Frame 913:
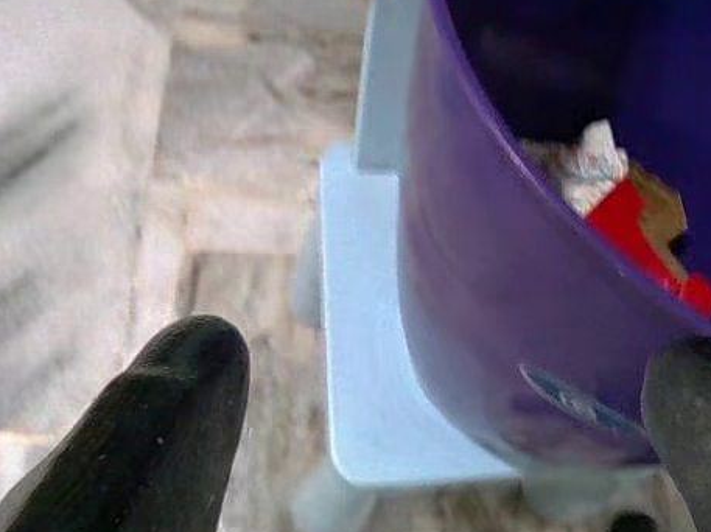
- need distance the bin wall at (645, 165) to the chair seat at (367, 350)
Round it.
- 23 centimetres.
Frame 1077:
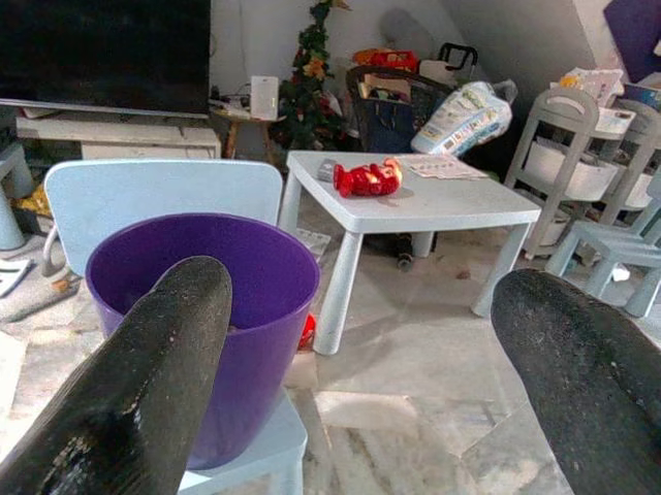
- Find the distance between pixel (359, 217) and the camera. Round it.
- 101 centimetres.
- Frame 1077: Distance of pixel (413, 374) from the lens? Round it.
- 121 centimetres.
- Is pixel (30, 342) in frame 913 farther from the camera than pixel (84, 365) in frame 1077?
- Yes.
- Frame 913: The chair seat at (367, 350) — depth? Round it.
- 44 centimetres.
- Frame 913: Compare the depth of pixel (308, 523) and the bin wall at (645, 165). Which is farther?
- Pixel (308, 523).
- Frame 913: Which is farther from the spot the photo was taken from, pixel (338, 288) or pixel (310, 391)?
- Pixel (310, 391).
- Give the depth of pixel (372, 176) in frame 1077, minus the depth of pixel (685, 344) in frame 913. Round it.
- 100 centimetres.
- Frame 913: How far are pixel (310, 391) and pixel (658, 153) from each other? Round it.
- 45 centimetres.
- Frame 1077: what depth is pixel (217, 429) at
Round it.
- 53 centimetres.
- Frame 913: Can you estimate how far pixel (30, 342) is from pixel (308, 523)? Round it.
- 37 centimetres.
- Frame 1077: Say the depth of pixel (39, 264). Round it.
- 136 centimetres.
